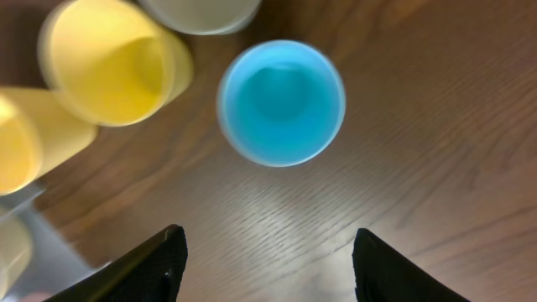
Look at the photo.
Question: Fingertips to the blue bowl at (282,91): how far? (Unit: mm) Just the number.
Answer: 175

